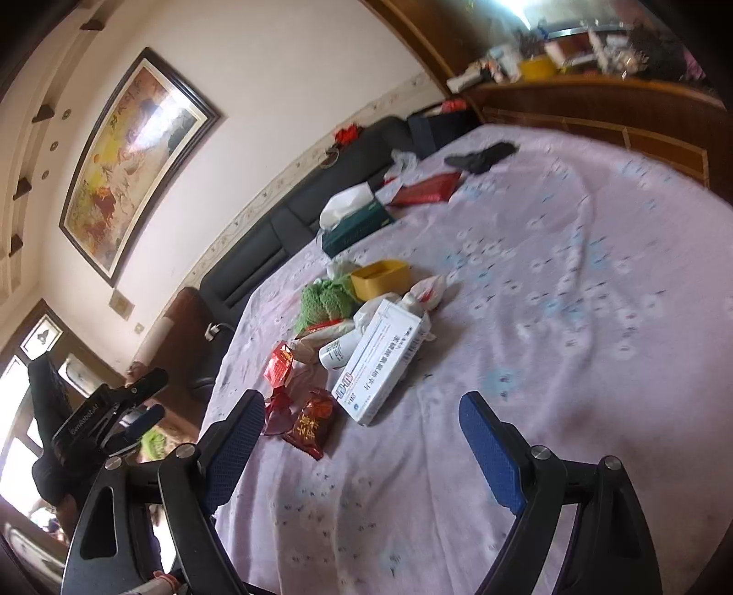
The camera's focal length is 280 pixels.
the surface at (202, 335) distance from viewpoint	74 inches
Euclidean distance the surface at (584, 214) to the surface at (561, 427)	9 inches
measured depth of the surface at (311, 372)	14 inches
sensor-to-surface at (440, 347) distance	10 inches
excess range of the surface at (584, 214) relative to the surface at (561, 427)	3 inches
closer to camera (the surface at (395, 397) vs the surface at (212, 132))	the surface at (395, 397)
measured distance the surface at (311, 372) to the surface at (440, 347)	7 inches
